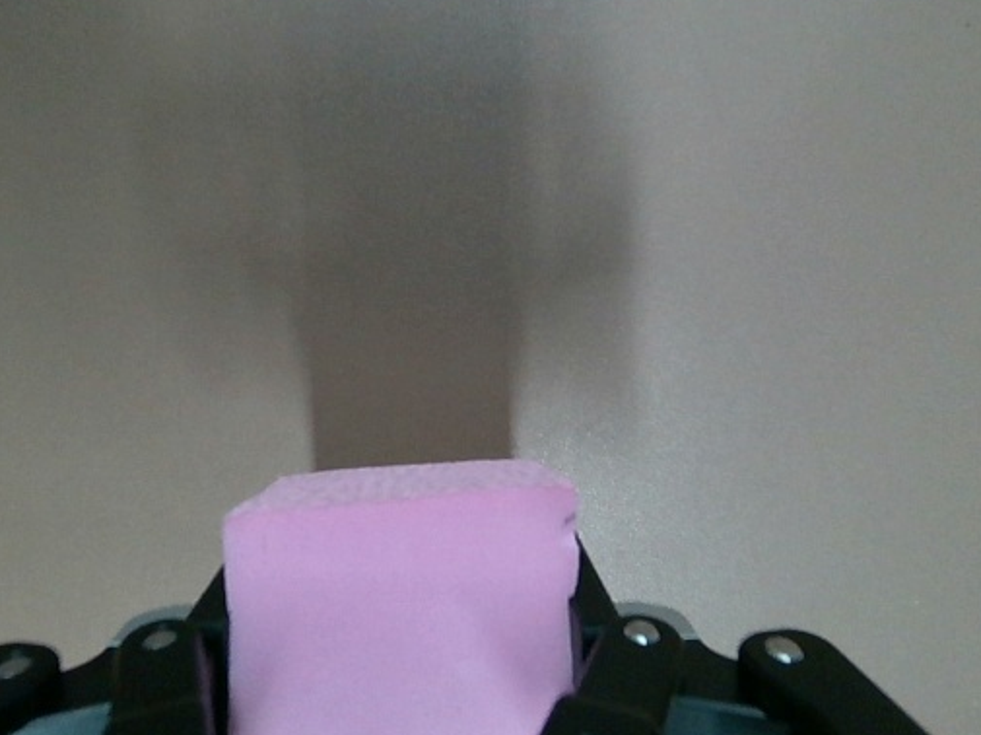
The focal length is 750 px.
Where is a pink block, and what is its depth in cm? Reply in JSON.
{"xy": [401, 617], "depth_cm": 11.8}
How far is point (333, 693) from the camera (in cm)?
11.6
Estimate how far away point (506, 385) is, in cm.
22.8
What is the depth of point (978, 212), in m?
0.22
